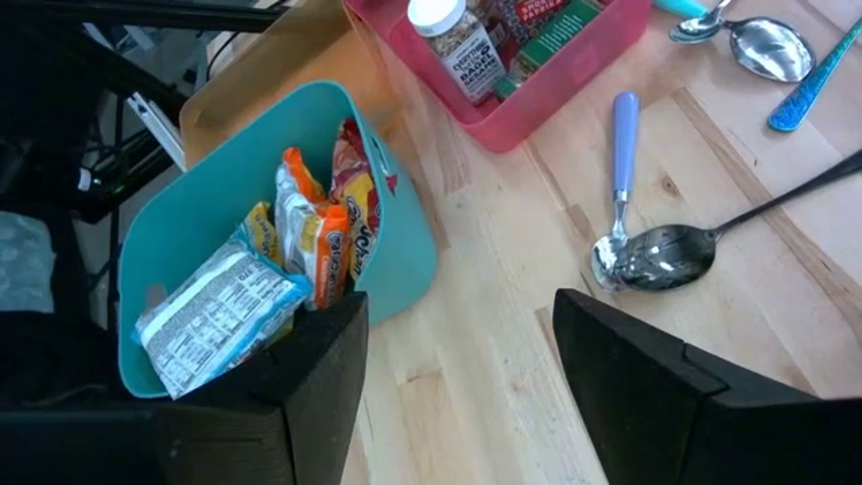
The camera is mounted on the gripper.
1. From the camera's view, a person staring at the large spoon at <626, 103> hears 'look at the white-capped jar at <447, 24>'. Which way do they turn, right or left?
Left.
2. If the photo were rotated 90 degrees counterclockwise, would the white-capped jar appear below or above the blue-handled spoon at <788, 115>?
Below.
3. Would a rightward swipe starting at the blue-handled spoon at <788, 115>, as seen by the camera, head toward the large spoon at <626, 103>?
No.
